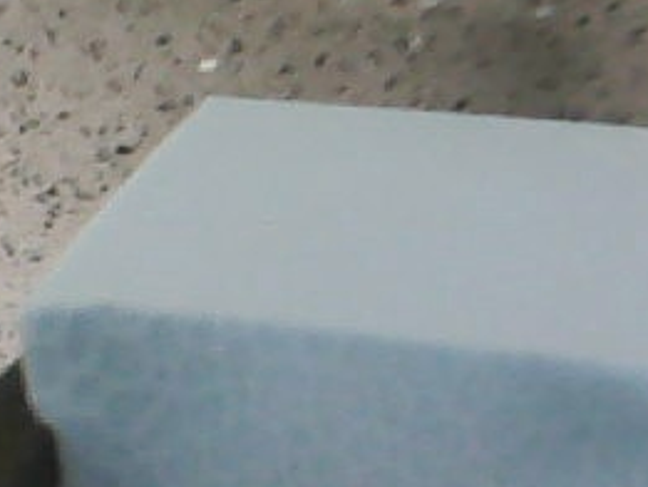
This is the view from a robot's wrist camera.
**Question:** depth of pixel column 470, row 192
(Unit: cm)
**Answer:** 11.5

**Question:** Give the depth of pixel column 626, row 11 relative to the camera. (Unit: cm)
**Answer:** 17.7

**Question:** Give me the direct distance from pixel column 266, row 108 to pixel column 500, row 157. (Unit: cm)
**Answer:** 2.8

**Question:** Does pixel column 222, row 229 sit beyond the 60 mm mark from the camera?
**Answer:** yes

